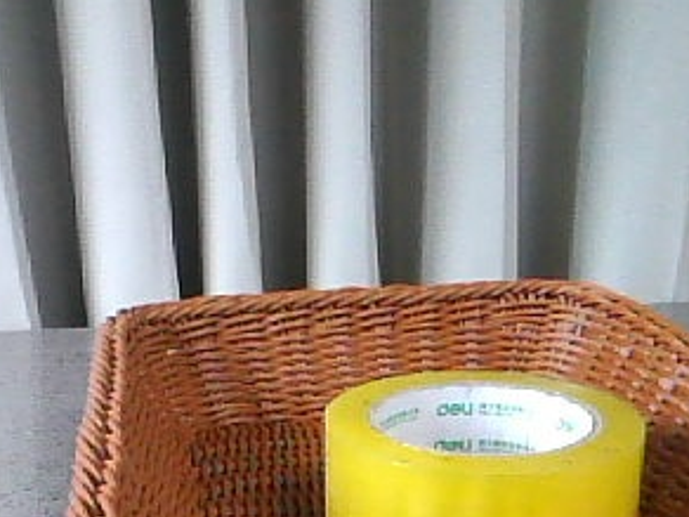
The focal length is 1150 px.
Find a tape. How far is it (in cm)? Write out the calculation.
Location: (487, 496)
Opposite edges: (326, 492), (640, 492)
Span in pixels = 640 - 326 = 314 px
True span ~ 10.5 cm
Distance from the camera = focal length * true span / span in pixels = 1150 * 10.5 / 314 = 38.5 cm
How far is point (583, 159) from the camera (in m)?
0.756
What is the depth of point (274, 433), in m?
0.531
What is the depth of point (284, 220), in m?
0.767
